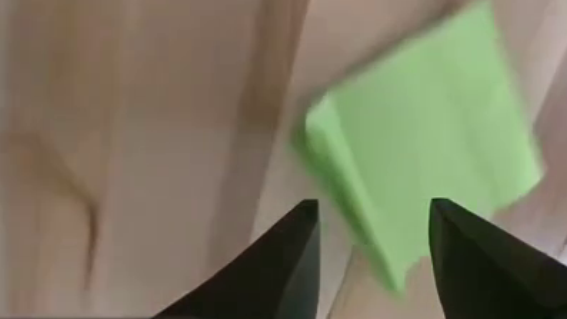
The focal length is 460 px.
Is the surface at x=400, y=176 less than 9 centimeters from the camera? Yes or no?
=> no
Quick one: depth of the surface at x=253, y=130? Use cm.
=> 13.8
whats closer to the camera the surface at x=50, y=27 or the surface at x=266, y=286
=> surface at x=266, y=286
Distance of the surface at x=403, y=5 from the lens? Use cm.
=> 12.9
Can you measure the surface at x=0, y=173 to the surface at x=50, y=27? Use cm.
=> 4.3
